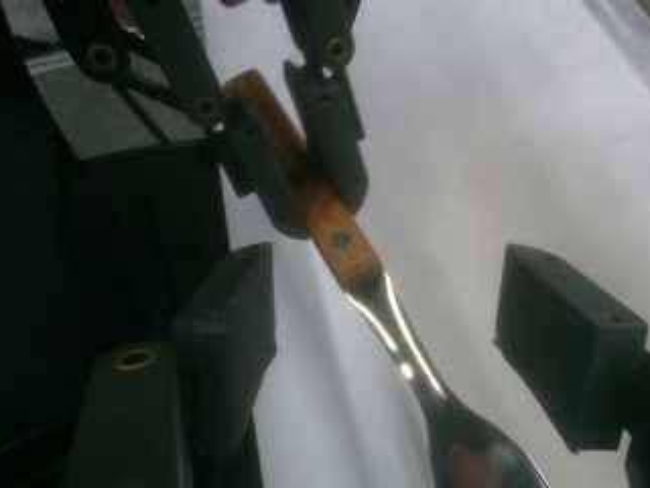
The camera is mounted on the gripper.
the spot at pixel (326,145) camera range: 12 centimetres
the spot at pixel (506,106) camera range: 21 centimetres
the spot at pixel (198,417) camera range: 7 centimetres
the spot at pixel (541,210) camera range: 19 centimetres
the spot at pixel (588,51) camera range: 22 centimetres
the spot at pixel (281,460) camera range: 15 centimetres
